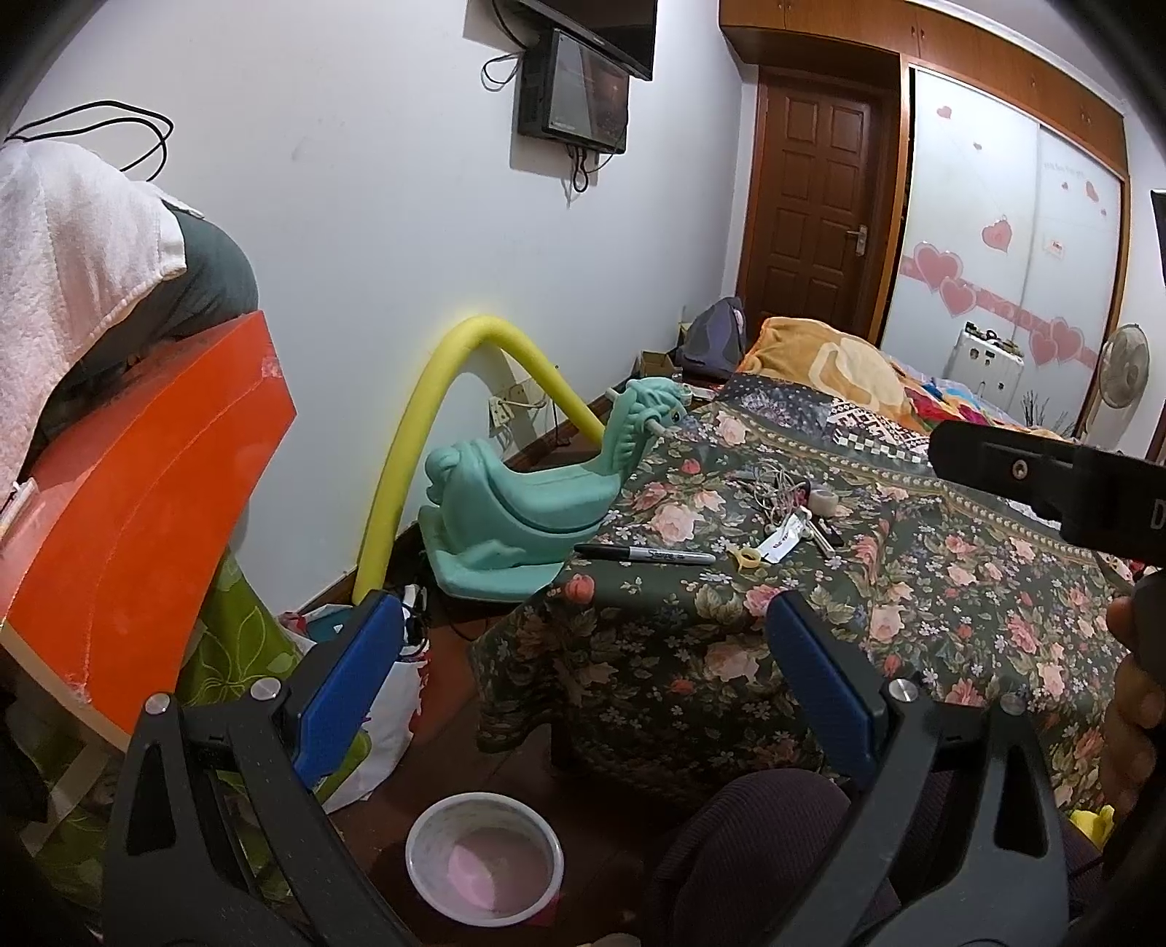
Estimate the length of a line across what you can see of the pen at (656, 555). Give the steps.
Physical span ≈ 13.3 cm
Edge pixels: (575, 550), (716, 560)
Span in pixels = √((716 − 575)² + (560 − 550)²) = 141 px
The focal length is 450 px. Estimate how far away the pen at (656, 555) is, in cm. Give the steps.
Distance from the camera = focal length × physical span / span in pixels = 450 × 13.3 / 141 = 42.4 cm
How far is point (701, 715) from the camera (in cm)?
35.1
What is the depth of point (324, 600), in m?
0.80
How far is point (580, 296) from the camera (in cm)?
133.6
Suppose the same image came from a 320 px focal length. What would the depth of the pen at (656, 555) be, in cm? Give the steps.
Distance from the camera = focal length × physical span / span in pixels = 320 × 13.3 / 141 = 30.2 cm
